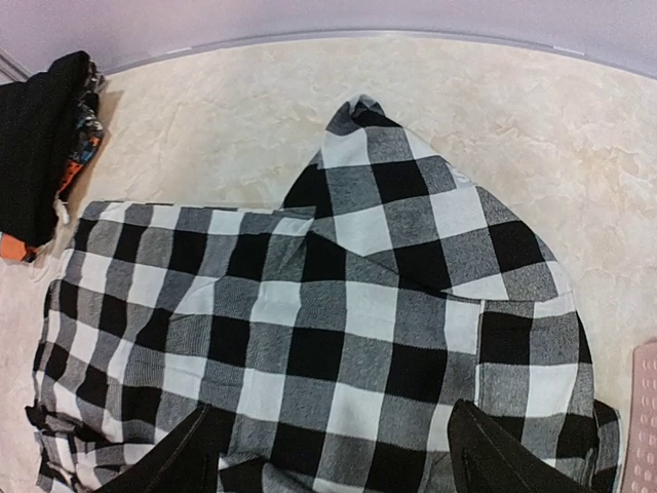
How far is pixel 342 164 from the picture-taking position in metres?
0.27

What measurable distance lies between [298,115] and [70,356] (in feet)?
1.19

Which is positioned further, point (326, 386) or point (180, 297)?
point (180, 297)

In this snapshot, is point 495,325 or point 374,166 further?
point 374,166

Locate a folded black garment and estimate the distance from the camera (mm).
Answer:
[41,144], 299 mm

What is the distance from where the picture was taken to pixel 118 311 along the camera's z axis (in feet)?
1.00

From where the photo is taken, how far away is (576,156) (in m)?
0.26

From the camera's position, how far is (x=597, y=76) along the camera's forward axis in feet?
0.91

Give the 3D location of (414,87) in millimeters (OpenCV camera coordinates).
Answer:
(82, -154, 313)

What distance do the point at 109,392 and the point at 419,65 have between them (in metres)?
0.45

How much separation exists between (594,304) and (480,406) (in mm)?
129

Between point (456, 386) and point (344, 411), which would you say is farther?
point (344, 411)

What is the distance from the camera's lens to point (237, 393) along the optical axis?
0.27 metres

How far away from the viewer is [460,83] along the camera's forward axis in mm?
305

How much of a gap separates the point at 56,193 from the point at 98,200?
5.9 cm

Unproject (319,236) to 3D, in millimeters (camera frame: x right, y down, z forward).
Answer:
(-8, -6, 261)

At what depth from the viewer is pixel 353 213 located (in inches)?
10.16

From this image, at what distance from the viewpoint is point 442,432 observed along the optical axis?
0.720ft
